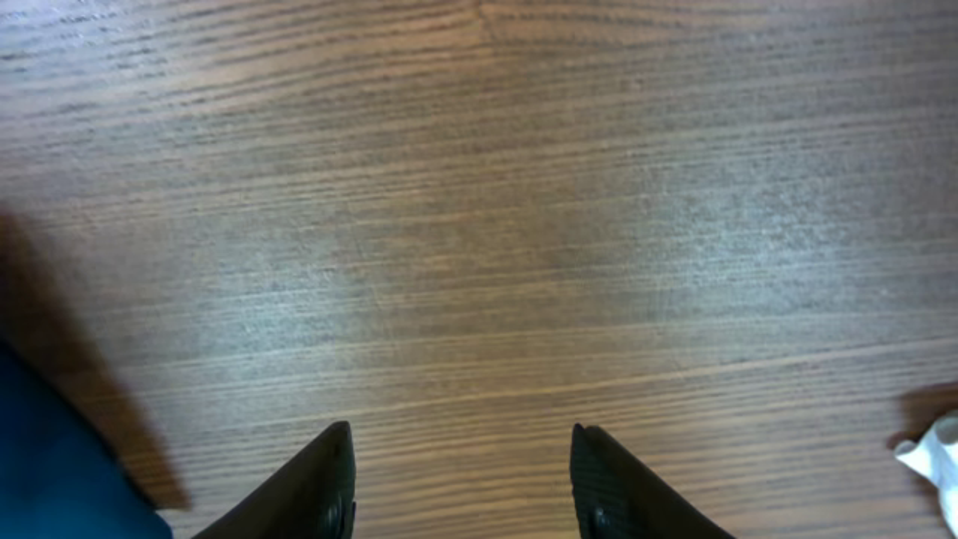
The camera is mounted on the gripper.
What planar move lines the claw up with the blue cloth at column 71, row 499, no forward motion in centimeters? 14.7 to the left, 7.8 down
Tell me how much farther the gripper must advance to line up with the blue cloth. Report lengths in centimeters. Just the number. 5.1
